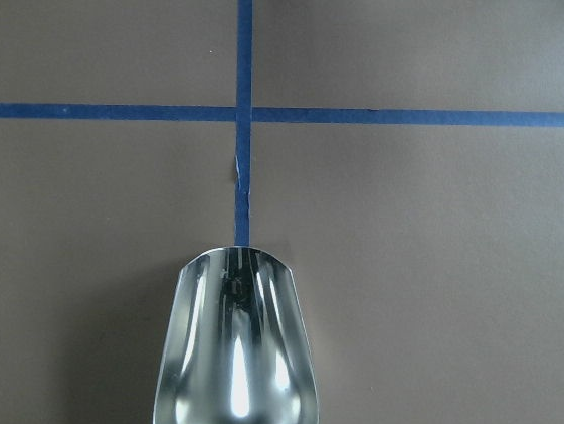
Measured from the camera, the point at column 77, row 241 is 31 centimeters away.
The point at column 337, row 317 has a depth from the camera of 32 centimeters.
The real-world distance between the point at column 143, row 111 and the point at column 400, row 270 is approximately 20 centimeters.
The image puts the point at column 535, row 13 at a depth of 32 centimeters.
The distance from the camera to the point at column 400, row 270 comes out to 32 centimeters.
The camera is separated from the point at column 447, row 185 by 32 centimeters.
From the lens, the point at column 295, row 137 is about 31 centimeters away.
